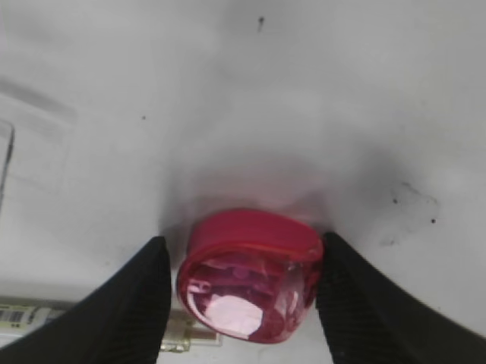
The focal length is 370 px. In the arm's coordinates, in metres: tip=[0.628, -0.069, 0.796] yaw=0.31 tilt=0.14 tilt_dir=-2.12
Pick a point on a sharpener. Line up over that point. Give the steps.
Sharpener: pixel (247, 277)
Spot straight below the gripper: (241, 245)
Error right in the picture ≈ 0.003 m
Error up in the picture ≈ 0.003 m
Picture right, in the arm's axes = (cos(yaw), sin(yaw)) = (cos(0.31), sin(0.31)) = (0.952, 0.305)
Picture up, in the arm's axes = (-sin(yaw), cos(yaw)) = (-0.305, 0.952)
Move = error right × picture right + error up × picture up = 0.003 × (0.952, 0.305) + 0.003 × (-0.305, 0.952) = (0.002, 0.004) m
New position = tip + move = (0.628, -0.069) + (0.002, 0.004) = (0.630, -0.065) m
Length of the move = √(0.002² + 0.004²) = 0.004 m
Lined up before moving (within 0.02 m)? 0.004 < 0.02, so yes
